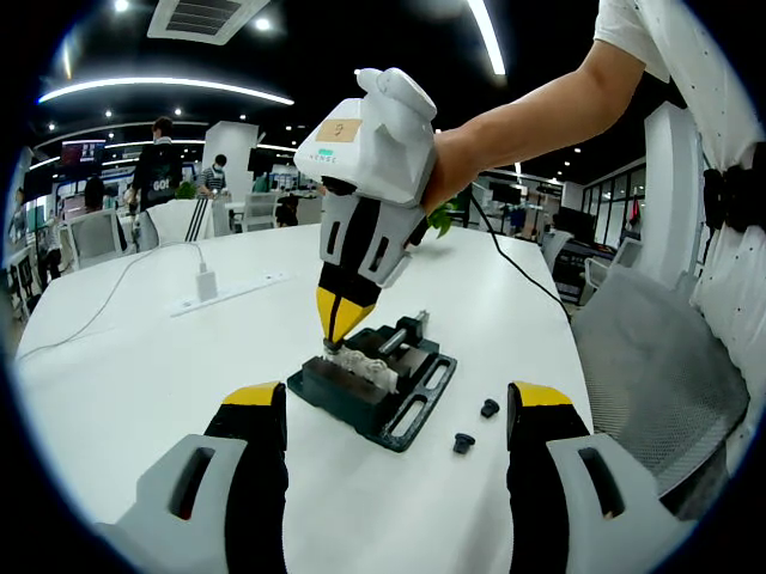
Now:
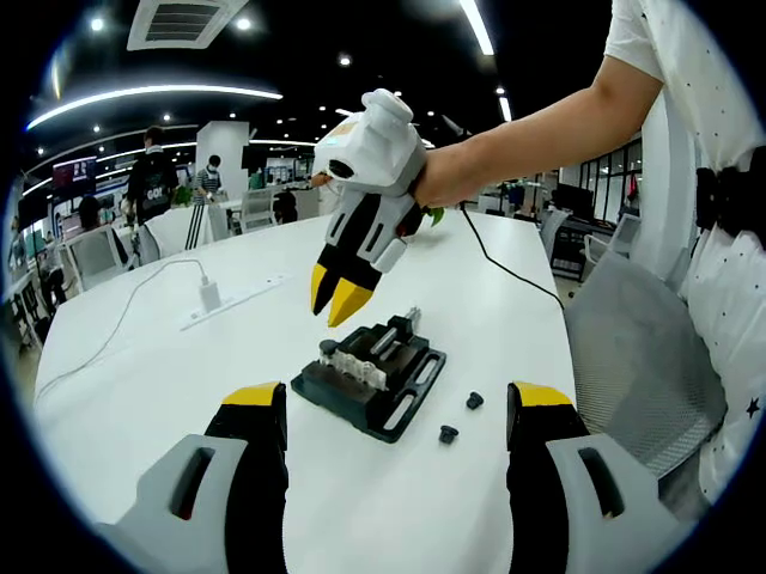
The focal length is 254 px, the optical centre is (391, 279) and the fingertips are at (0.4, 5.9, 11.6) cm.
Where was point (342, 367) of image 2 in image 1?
[349, 365]
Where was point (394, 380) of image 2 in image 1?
[404, 384]
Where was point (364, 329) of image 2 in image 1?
[369, 330]
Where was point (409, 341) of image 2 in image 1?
[419, 344]
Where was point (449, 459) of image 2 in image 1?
[463, 467]
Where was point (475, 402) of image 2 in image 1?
[491, 410]
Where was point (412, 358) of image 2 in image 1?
[422, 361]
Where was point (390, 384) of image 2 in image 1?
[400, 387]
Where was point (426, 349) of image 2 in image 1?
[436, 354]
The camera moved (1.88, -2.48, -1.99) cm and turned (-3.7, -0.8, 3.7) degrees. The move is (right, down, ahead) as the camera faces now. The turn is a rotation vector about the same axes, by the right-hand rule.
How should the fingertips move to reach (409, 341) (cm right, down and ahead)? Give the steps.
In image 1: (419, 344)
Lens distortion: small
Corrected for the turn = (419, 344) rotated by (3.7, 0.8, -3.7) degrees = (426, 325)
Shift in x = 426 - 409 = 17 px
Pixels from centre = 426 - 391 = 35 px
Depth = (focal length × move right - pixels from centre × move ahead) / shift = (254 × 1.88 - 35 × (-1.99)) / 17 = (477.52 - (-69.65)) / 17 = 547.17 / 17 = 32.2 cm
Right of the camera ≈ 2.4 cm
Down from the camera ≈ 8.1 cm
Offset = (right, down, depth) - fingertips = (2.4, 8.1, 32.2) - (0.4, 5.9, 11.6) = (2.0, 2.2, 20.6) cm
If I closed now, would that point be between the fingertips? no
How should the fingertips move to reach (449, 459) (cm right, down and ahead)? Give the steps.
In image 1: (463, 467)
Lens distortion: too large to triangulate
Depth by eye ≈ 18.6 cm
Right of the camera ≈ 5.3 cm
Down from the camera ≈ 16.6 cm
Offset = (right, down, depth) - fingertips = (5.3, 16.6, 18.6) - (0.4, 5.9, 11.6) = (4.9, 10.7, 7.0) cm
If I closed now, would that point be between the fingertips? no
